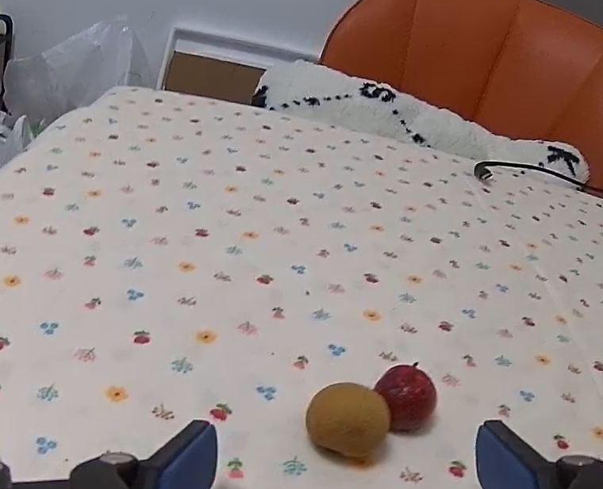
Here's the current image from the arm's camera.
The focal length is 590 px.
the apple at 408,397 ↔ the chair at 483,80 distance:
761mm
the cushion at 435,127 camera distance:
777mm
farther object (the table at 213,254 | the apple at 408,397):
The table
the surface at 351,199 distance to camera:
372mm
